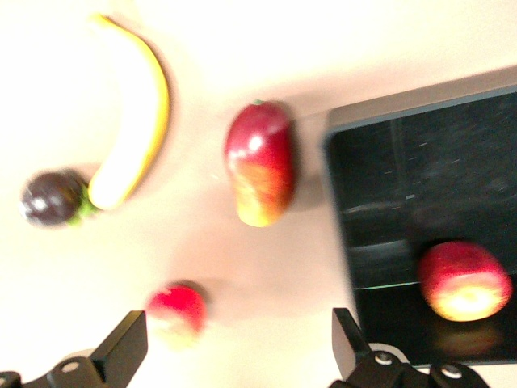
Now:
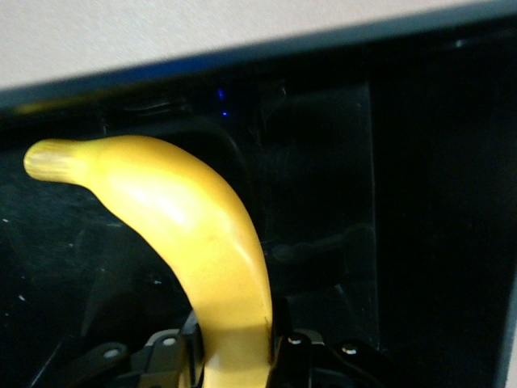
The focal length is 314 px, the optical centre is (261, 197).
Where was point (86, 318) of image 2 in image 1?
[444, 214]
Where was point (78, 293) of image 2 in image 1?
[446, 196]
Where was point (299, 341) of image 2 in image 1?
on the gripper
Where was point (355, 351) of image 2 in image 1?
on the gripper
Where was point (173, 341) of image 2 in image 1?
on the gripper
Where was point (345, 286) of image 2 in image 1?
out of view
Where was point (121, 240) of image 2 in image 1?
[493, 158]
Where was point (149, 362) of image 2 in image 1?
on the gripper
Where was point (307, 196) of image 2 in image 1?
out of view
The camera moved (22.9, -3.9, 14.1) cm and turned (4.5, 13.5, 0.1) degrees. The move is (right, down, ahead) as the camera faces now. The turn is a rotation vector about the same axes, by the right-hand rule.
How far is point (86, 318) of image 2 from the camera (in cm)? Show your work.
Same point in image 1: (444, 214)
Lens distortion: small
With the camera's turn undone = (444, 214) rotated by (-4.5, -13.5, -0.1) degrees = (356, 236)
Disparity in x = 356 - 86 = 270 px
Pixels from centre = 356 - 261 = 95 px
Depth = (focal length · move right - pixels from centre · move ahead) / disparity = (314 · 22.9 - 95 · 14.1) / 270 = (7190.6 - 1339.5) / 270 = 5851.1 / 270 = 21.7 cm
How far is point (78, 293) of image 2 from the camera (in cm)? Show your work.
Same point in image 1: (446, 196)
Lens distortion: small
With the camera's turn undone = (446, 196) rotated by (-4.5, -13.5, -0.1) degrees = (357, 219)
Disparity in x = 357 - 78 = 279 px
Pixels from centre = 357 - 261 = 96 px
Depth = (focal length · move right - pixels from centre · move ahead) / disparity = (314 · 22.9 - 96 · 14.1) / 279 = (7190.6 - 1353.6) / 279 = 5837 / 279 = 20.9 cm
